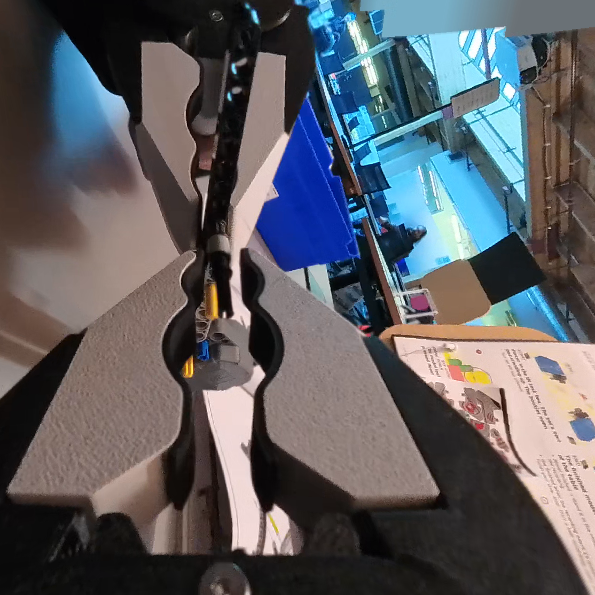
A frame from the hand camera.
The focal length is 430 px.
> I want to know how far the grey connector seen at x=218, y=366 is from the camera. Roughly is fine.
Around 187 mm.
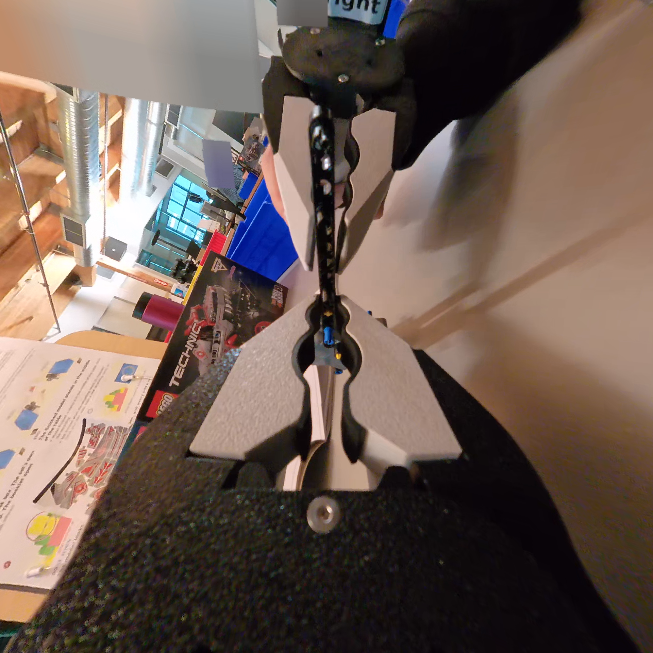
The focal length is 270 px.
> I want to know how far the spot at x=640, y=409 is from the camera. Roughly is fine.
Around 97 mm.
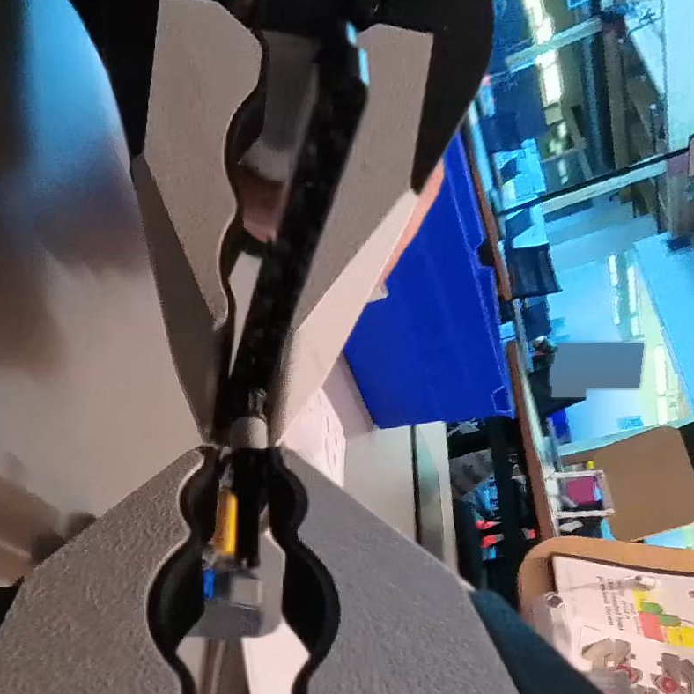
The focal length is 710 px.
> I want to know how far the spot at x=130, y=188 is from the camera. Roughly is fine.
Around 294 mm.
